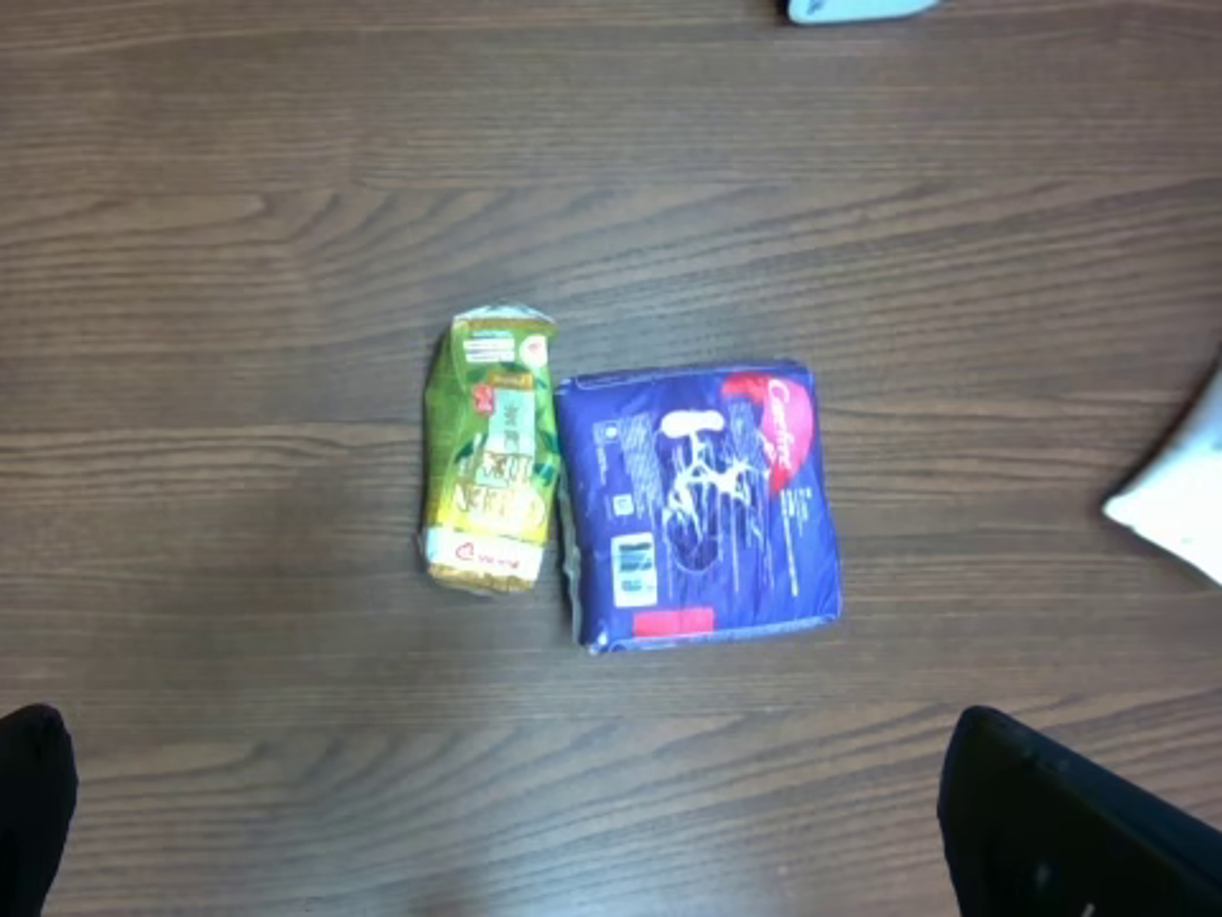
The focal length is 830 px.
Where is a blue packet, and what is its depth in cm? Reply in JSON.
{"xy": [701, 551], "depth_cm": 37.7}
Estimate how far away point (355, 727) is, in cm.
42.7
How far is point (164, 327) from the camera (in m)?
0.432
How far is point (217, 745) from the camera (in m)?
0.423
